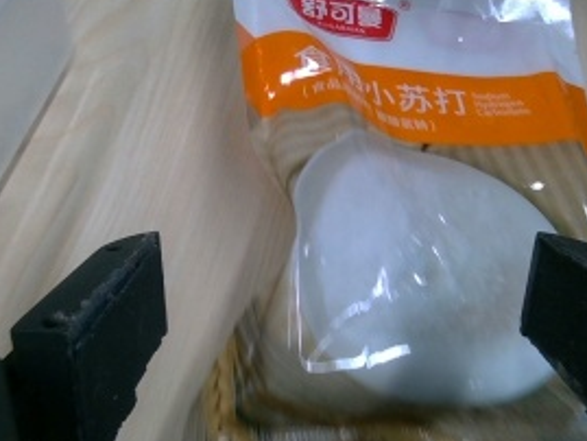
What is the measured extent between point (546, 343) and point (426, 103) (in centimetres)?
11.3

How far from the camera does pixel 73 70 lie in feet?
0.644

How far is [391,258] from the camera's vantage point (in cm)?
12.9

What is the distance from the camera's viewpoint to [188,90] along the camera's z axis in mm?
195

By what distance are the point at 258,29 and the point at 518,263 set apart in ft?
0.380

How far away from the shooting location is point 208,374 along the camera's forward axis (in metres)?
0.137

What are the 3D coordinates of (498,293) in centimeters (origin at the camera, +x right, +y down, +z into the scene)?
(5.6, 2.0, 12.7)

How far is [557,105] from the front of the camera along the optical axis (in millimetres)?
176

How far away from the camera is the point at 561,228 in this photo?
0.153 meters

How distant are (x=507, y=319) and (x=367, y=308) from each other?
0.121 ft

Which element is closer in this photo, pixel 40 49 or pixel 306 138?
pixel 306 138

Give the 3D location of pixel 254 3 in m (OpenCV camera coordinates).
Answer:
(-0.014, -0.080, 0.175)

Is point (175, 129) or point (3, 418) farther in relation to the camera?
point (175, 129)

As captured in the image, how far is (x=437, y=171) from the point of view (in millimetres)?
157

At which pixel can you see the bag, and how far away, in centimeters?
(409, 263), 12.9 centimeters

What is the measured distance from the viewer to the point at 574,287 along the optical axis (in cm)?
7.7

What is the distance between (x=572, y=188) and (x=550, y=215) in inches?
0.54

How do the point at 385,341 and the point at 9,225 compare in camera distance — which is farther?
the point at 9,225
